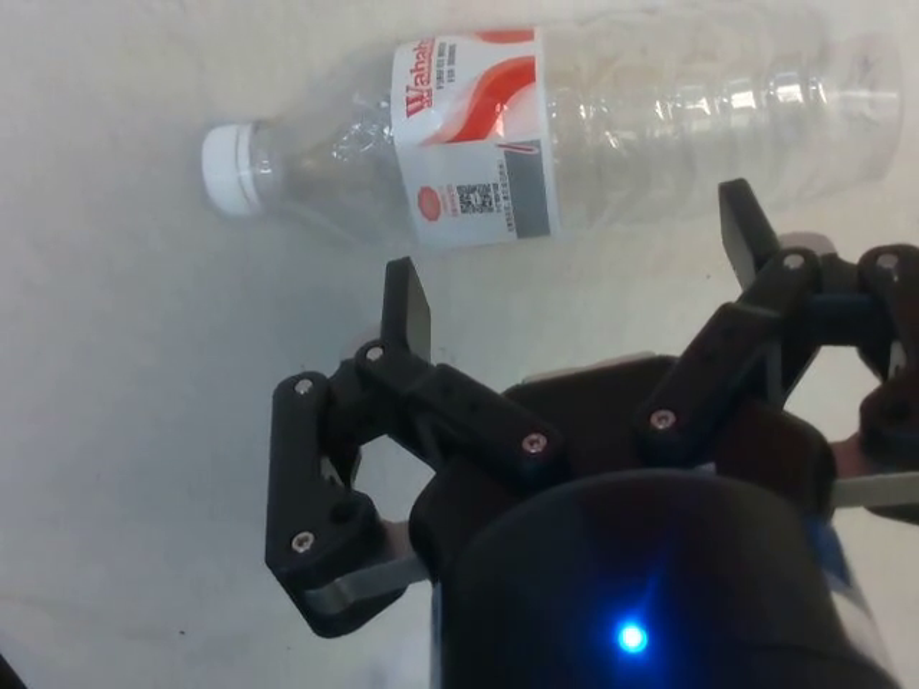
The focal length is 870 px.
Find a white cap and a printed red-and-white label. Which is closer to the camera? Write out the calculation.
White cap: at (227, 172), depth ≈ 30.1 cm
Printed red-and-white label: at (470, 125), depth ≈ 27.0 cm
Compare the depths: 27.0 < 30.1
Closer: printed red-and-white label
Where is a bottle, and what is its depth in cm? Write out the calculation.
Pixel: (582, 128)
Edges: (539, 28), (567, 235)
Apparent size = √((567 - 539)² + (235 - 28)²) = 209 px
Real size ≈ 6.6 cm
Depth = focal length × real size / apparent size = 870 × 6.6 / 209 = 27.5 cm
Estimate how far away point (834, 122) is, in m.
0.268
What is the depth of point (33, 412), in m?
0.420
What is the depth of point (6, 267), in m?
0.366
